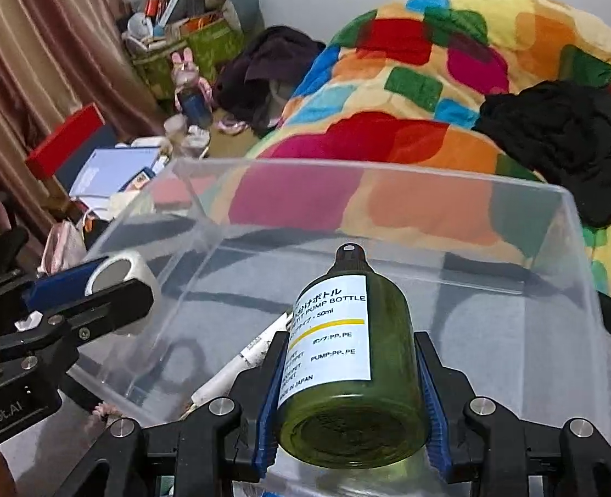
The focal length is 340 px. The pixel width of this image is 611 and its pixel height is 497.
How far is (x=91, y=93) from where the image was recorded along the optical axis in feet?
4.531

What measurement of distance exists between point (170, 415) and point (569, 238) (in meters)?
0.234

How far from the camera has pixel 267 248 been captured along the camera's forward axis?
0.255 meters

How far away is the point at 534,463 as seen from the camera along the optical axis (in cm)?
5.3

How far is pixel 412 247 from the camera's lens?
20.5cm

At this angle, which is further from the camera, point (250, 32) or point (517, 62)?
point (250, 32)

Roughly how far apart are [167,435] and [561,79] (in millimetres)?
736

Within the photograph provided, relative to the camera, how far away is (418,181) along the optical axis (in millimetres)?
171

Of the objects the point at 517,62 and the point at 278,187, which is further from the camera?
the point at 517,62

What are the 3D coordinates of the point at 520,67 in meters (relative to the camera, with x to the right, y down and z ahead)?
(0.428, -0.382, 0.523)

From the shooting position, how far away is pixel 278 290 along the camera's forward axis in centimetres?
22.5

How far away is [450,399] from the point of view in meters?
0.073

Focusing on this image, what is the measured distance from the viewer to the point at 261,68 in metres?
0.797

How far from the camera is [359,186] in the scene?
18.9cm

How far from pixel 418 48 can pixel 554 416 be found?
2.216ft

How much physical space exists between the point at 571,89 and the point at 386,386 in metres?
0.659

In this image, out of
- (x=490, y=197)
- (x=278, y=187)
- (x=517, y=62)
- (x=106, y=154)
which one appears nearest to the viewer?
(x=490, y=197)

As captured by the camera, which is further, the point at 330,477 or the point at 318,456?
the point at 330,477

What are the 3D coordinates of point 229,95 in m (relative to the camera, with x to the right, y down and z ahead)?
(-0.223, -0.427, 0.871)

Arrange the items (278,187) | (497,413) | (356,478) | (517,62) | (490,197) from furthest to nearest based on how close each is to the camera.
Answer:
(517,62) → (278,187) → (490,197) → (356,478) → (497,413)

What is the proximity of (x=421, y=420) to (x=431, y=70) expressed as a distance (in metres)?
0.648

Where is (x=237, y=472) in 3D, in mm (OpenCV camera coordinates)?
(-17, 51, 65)

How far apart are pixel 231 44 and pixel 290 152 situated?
141.6 centimetres
